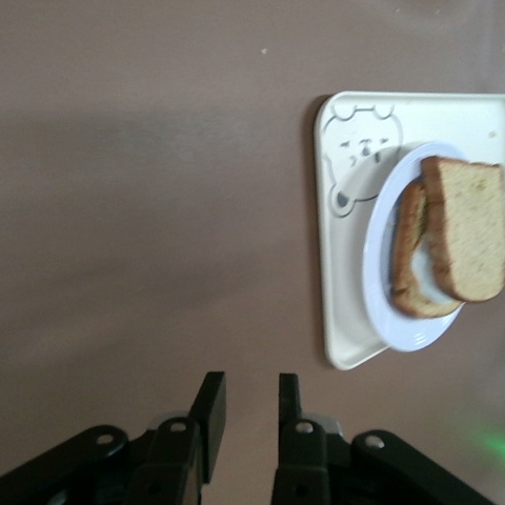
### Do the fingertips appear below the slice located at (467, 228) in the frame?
Yes

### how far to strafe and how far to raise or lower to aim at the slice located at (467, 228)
Right 19.8 centimetres / up 6.9 centimetres

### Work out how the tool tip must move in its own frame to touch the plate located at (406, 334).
Right 14.9 centimetres / down 4.5 centimetres / forward 27.2 centimetres

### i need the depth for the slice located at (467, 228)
40.2 centimetres

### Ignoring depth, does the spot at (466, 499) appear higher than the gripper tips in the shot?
No

